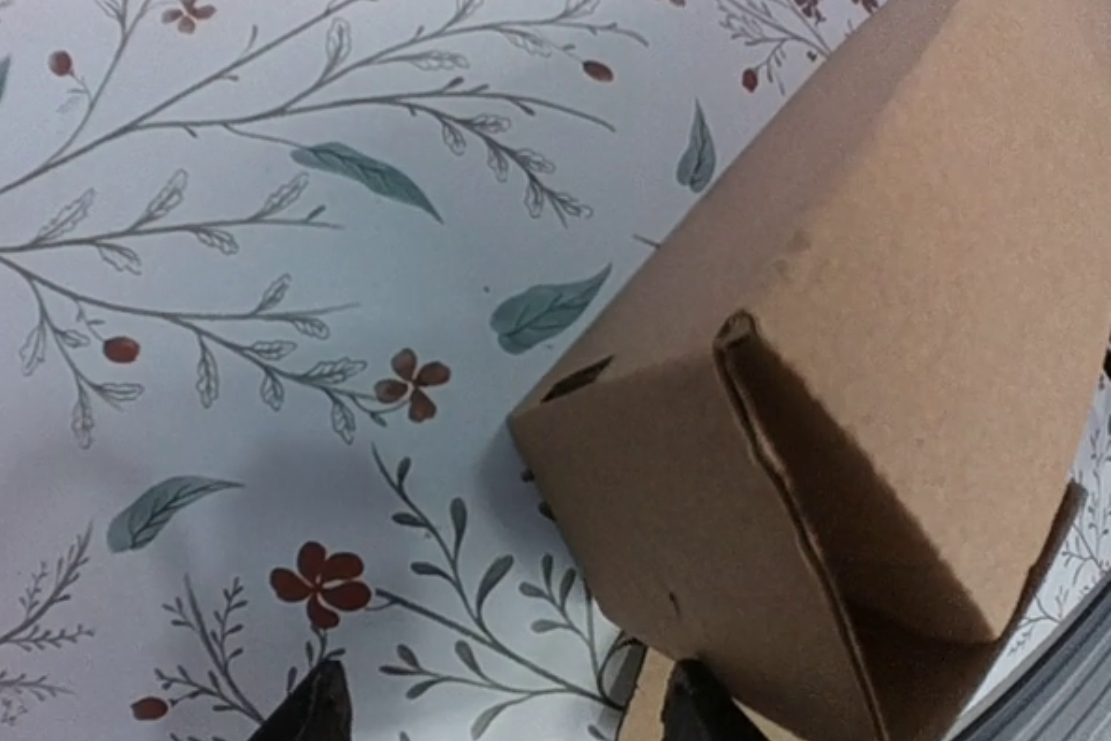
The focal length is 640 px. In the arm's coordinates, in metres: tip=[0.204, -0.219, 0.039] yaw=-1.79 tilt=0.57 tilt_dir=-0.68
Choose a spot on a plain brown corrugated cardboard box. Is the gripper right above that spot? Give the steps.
Plain brown corrugated cardboard box: at (801, 450)
Going straight down, the gripper lands at: (457, 622)
Error right in the picture ≈ 0.014 m
Error up in the picture ≈ 0.043 m
Picture right, in the arm's axes = (cos(yaw), sin(yaw)) = (cos(-1.79), sin(-1.79)) = (-0.217, -0.976)
Picture up, in the arm's axes = (-sin(yaw), cos(yaw)) = (0.976, -0.217)
Move = error right × picture right + error up × picture up = 0.014 × (-0.217, -0.976) + 0.043 × (0.976, -0.217) = (0.039, -0.023) m
Goal = tip + move = (0.204, -0.219) + (0.039, -0.023) = (0.243, -0.242) m
Distance to move = √(0.039² + (-0.023)²) = 0.045 m
Lined up (within 0.02 m)? 0.045 ≥ 0.02, so no
